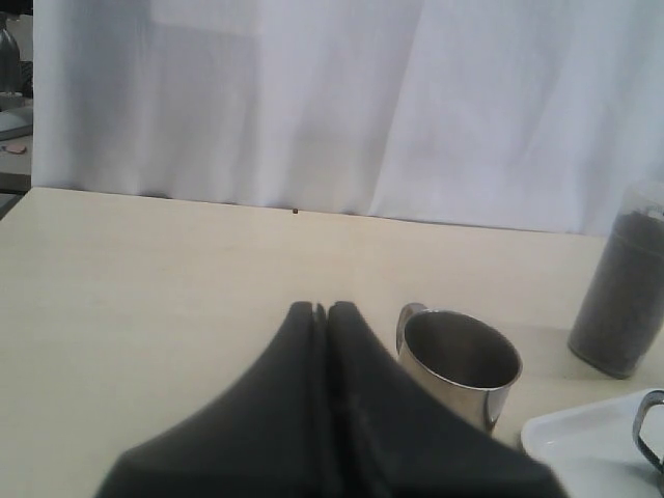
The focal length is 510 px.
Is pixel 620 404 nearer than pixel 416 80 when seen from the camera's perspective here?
Yes

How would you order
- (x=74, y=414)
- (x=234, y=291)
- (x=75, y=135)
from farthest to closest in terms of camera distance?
(x=75, y=135) → (x=234, y=291) → (x=74, y=414)

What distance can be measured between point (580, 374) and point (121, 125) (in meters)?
0.570

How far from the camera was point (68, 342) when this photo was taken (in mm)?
414

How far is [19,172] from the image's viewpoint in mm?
676

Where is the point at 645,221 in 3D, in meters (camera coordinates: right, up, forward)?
(0.260, 0.004, 0.424)

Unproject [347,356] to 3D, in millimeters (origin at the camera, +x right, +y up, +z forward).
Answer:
(3, -23, 89)

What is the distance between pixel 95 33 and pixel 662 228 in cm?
59.5

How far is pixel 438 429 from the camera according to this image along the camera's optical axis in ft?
0.218

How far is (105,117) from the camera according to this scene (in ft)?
2.037

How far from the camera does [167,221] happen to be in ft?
2.068

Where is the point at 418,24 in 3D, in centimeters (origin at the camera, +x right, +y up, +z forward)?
(10.6, 24.0, 61.2)

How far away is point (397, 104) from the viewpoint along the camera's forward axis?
2.148ft

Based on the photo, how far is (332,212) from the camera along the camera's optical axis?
720 millimetres

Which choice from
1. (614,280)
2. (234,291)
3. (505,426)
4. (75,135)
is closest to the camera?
(505,426)

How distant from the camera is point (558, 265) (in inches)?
26.80

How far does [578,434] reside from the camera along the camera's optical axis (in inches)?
15.84

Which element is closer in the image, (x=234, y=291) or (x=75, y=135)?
(x=234, y=291)

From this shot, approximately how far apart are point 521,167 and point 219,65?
0.429m

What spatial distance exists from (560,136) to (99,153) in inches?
23.94

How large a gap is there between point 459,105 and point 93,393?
527mm

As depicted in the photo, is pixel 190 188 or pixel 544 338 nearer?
pixel 544 338

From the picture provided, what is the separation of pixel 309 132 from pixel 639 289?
1.324 ft
